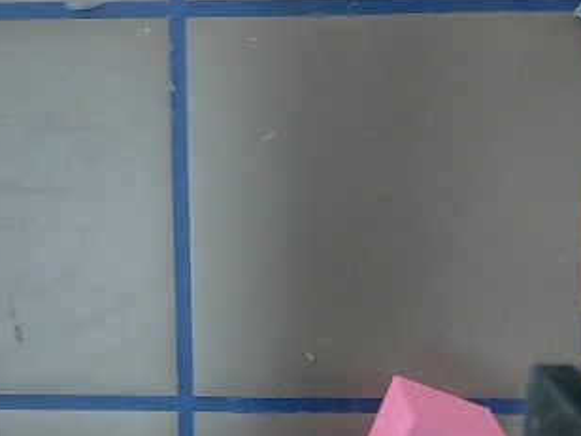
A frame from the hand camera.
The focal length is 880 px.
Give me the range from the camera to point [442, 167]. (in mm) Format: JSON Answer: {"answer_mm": 517}
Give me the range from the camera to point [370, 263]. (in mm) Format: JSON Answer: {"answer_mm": 528}
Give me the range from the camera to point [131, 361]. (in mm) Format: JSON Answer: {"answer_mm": 535}
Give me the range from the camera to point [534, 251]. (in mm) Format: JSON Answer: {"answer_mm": 530}
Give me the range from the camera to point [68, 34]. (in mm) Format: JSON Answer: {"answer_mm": 490}
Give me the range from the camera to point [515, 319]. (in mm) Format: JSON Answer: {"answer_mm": 539}
